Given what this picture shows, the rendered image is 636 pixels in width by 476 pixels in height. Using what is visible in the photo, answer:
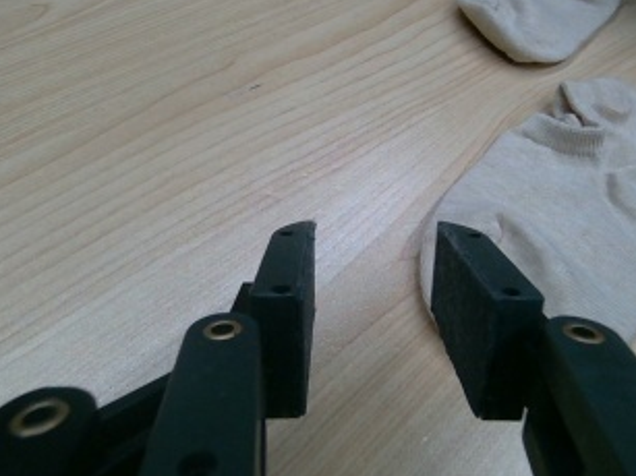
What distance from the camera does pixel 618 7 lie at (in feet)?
0.90

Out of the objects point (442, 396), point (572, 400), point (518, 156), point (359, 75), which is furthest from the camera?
point (359, 75)

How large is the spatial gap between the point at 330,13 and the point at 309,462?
0.22m

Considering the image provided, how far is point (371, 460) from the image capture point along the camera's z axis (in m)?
0.12

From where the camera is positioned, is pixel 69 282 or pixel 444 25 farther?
pixel 444 25

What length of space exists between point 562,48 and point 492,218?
0.14m

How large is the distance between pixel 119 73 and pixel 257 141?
0.08 m

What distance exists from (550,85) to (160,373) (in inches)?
8.70

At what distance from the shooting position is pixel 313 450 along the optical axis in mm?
125

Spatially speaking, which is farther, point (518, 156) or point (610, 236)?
point (518, 156)

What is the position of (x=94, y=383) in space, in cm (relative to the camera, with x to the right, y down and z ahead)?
(-6.4, 4.2, 13.0)

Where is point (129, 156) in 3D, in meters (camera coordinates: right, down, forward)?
(-0.074, -0.032, 0.178)

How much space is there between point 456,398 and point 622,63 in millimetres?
218

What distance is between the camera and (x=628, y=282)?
0.518 ft

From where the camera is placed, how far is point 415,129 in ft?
0.65

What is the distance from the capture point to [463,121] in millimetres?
204

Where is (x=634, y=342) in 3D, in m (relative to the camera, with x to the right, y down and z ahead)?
(0.108, 0.036, 0.149)

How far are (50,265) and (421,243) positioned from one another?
0.13 m

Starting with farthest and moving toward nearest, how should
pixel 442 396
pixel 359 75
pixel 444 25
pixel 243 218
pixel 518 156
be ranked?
1. pixel 444 25
2. pixel 359 75
3. pixel 518 156
4. pixel 243 218
5. pixel 442 396

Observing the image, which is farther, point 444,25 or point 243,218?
point 444,25

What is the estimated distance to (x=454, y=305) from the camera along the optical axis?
91mm

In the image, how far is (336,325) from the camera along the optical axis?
0.476 feet

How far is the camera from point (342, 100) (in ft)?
0.67
